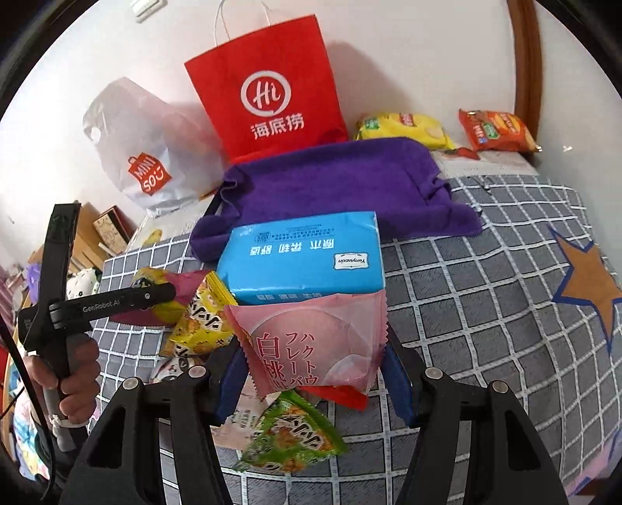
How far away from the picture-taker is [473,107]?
37.7cm

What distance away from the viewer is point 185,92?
0.375m

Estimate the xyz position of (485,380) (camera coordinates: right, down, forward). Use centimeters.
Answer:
(14.3, 9.8, 14.6)

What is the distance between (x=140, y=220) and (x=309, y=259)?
806 millimetres

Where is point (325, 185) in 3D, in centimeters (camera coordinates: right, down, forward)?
(1.6, -12.1, 35.4)

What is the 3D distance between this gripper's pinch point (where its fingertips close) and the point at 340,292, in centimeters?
5.7

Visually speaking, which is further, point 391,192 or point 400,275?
point 391,192

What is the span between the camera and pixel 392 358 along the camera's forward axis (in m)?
0.085

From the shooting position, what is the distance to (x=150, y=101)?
28.2 cm

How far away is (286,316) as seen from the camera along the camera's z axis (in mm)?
89

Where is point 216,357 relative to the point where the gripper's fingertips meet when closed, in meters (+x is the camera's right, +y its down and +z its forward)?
(-0.039, -0.001, -0.048)

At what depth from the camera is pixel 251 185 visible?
41.1cm

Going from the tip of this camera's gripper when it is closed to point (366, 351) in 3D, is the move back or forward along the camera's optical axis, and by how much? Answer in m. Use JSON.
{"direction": "back", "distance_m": 0.040}

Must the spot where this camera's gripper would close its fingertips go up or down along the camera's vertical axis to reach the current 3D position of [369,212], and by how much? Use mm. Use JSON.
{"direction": "up", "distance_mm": 86}

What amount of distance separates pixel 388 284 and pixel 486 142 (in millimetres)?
386

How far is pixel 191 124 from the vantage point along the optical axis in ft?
1.225

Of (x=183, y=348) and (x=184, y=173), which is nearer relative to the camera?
(x=183, y=348)

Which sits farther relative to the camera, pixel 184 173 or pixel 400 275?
pixel 184 173

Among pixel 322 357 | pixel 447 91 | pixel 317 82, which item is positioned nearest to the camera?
pixel 322 357

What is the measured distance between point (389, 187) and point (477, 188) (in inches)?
5.40

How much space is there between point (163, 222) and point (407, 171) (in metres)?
0.485

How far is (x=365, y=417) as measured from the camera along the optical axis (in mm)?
158

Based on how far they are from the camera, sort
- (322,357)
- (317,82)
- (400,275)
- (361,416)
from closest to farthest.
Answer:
(322,357), (361,416), (400,275), (317,82)

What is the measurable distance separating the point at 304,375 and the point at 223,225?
0.978 ft

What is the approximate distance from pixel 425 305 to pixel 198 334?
0.669 ft

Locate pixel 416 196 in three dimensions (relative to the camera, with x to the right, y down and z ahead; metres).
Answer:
(0.132, -0.089, 0.285)

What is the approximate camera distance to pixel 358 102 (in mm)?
416
